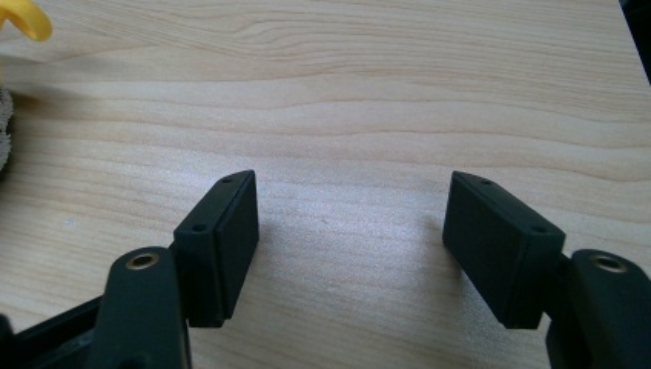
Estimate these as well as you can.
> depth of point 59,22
6.2 inches.
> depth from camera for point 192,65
5.7 inches.
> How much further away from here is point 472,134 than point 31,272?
1.1 inches.
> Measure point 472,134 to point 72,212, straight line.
5.8 inches.
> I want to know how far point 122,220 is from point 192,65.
2.9 inches.
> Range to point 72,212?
4.4 inches.
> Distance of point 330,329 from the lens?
3.8 inches.
